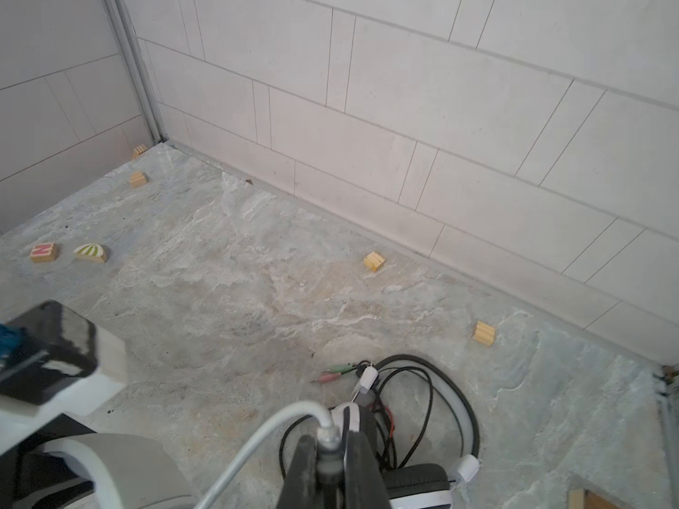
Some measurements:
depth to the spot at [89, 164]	70.1 cm
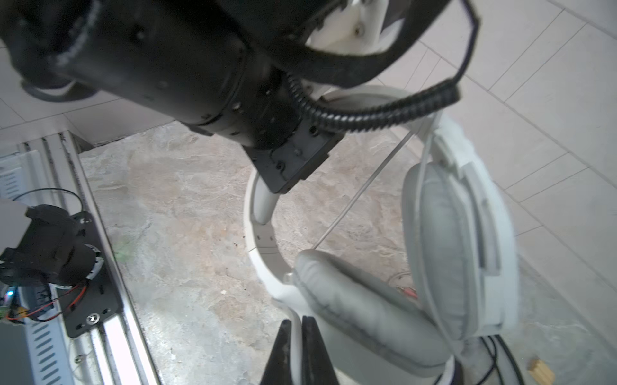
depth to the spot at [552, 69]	37.3 cm
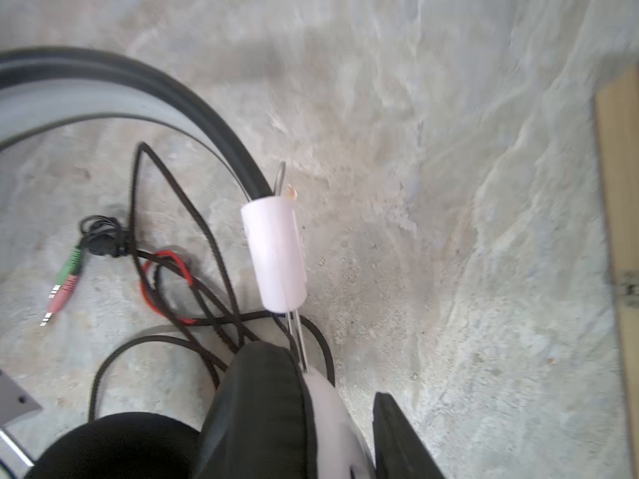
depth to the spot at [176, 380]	19.7 cm
